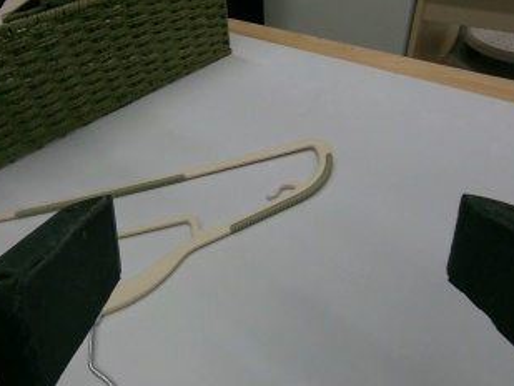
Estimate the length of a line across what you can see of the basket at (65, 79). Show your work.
Physical span ≈ 11.7 cm
Edges: (43, 10), (83, 123)
Span in pixels = √((83 − 43)² + (123 − 10)²) = 120 px
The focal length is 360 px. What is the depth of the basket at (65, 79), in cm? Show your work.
Distance from the camera = focal length × physical span / span in pixels = 360 × 11.7 / 120 = 35.1 cm
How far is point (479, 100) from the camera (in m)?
0.377
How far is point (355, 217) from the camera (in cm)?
27.6
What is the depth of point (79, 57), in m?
0.376
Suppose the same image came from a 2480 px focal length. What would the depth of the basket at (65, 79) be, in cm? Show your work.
Distance from the camera = focal length × physical span / span in pixels = 2480 × 11.7 / 120 = 241.8 cm
